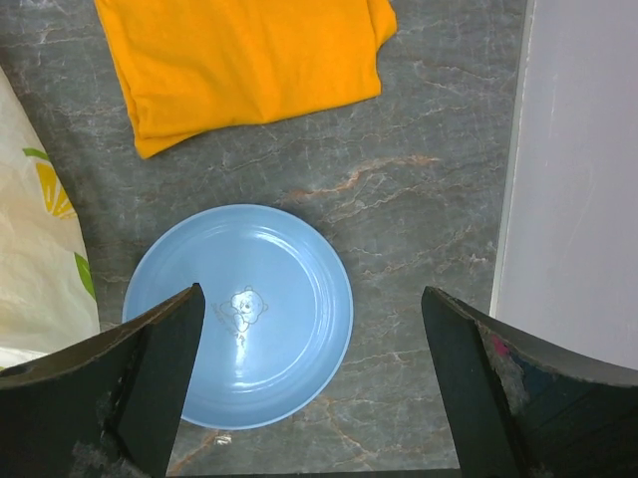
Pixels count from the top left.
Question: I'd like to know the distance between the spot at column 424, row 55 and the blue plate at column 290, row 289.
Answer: approx 28.1 centimeters

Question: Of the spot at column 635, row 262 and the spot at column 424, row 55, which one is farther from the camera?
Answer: The farther one is the spot at column 424, row 55.

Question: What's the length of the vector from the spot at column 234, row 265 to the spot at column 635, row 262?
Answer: Looks like 35.1 centimeters.

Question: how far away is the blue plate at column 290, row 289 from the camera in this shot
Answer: Approximately 37.4 centimeters.

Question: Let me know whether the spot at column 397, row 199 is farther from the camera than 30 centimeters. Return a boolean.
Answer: true

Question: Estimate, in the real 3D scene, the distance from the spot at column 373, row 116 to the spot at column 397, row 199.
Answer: About 8.9 centimeters.

